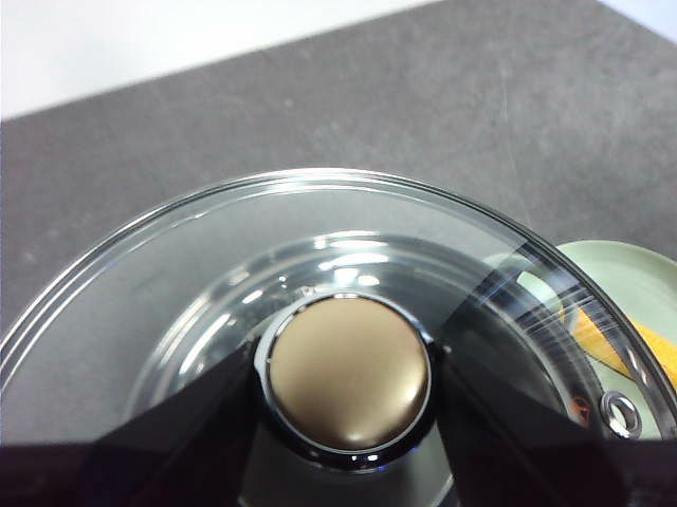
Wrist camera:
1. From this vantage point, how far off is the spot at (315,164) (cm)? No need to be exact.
The depth of the spot at (315,164) is 54 cm.
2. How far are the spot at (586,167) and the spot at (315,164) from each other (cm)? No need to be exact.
A string stretched from the spot at (586,167) to the spot at (315,164) would measure 31 cm.
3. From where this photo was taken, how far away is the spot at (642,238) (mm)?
From the lens, the spot at (642,238) is about 493 mm away.
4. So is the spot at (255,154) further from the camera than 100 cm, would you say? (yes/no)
No
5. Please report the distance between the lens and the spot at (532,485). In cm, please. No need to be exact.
From the viewpoint of this photo, the spot at (532,485) is 7 cm away.
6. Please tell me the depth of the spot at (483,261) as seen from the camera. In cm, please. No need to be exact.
The spot at (483,261) sits 17 cm from the camera.
